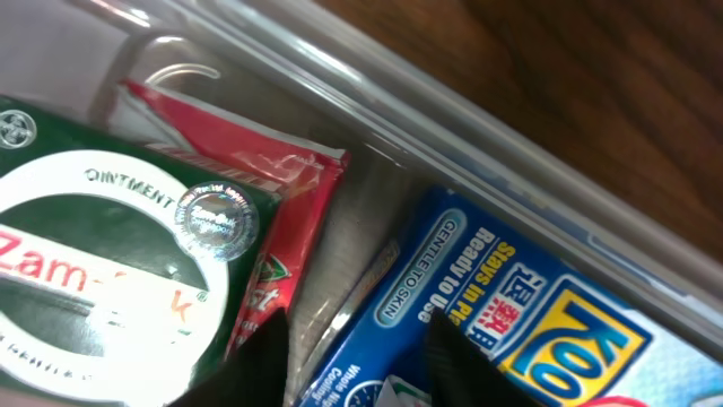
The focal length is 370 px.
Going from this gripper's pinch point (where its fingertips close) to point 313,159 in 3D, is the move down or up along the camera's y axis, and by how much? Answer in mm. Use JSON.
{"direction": "up", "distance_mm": 47}

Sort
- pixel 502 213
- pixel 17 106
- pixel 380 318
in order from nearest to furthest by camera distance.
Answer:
pixel 17 106 → pixel 380 318 → pixel 502 213

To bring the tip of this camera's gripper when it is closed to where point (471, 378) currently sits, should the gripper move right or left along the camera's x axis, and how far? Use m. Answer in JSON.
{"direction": "right", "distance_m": 0.020}

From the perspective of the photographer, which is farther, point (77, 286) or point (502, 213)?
point (502, 213)

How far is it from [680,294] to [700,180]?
5.0 cm

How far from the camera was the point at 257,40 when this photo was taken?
0.137m

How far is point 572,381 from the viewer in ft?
0.426

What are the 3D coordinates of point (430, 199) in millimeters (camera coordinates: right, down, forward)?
(26, -1, 130)

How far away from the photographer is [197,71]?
0.139m

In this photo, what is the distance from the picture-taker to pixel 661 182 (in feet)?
0.491

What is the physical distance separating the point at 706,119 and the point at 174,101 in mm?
197

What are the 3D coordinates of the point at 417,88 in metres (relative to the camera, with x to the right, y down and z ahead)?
(0.023, -0.044, 0.142)

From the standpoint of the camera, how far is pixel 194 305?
0.086 meters

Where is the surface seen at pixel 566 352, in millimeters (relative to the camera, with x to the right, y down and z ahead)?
(73, 53, 128)

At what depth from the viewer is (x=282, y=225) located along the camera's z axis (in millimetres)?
109

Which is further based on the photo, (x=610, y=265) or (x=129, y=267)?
(x=610, y=265)

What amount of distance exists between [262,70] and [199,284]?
88mm

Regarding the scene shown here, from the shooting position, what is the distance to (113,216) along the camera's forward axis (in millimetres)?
82

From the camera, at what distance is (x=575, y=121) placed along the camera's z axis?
14.5cm

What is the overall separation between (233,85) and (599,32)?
0.466 feet

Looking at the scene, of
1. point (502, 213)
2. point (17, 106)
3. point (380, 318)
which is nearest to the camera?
point (17, 106)

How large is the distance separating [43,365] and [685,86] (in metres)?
0.227

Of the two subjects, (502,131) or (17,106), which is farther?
(502,131)

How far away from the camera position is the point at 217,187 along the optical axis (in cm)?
8.6

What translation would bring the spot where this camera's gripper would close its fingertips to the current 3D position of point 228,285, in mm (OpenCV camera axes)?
(-31, -15, -8)

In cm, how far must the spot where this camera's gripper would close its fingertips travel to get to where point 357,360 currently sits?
4.0

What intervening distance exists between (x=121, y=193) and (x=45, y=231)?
0.019 metres
